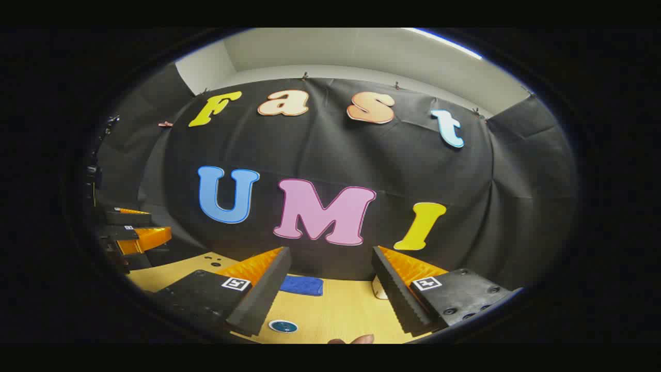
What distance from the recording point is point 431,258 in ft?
2.144

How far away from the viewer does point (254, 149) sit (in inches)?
22.61

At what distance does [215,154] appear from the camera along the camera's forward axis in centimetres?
54.1

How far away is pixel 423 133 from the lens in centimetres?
55.3

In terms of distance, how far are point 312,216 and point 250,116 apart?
1.993 ft

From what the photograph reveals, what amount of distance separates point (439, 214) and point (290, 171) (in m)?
0.707

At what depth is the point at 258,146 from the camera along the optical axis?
0.574m

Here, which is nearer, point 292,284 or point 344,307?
point 344,307

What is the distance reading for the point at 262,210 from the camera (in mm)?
601

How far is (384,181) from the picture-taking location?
59.4cm

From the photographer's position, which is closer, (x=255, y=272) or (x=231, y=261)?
(x=255, y=272)

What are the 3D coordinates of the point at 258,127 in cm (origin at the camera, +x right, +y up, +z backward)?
(-31.7, 35.5, -56.1)

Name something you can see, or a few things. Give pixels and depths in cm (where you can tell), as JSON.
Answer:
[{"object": "folded blue cloth", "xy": [301, 284], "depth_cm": 66.2}, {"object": "table", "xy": [346, 310], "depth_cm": 48.9}, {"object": "round teal coaster", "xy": [283, 326]}]

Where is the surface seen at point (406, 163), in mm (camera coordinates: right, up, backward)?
(310, 165, -574)

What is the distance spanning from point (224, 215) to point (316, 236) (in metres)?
0.453

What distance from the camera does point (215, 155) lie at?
1.776 feet

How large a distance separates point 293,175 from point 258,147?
0.713ft

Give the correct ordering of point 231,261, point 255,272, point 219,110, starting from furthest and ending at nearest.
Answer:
point 231,261, point 219,110, point 255,272
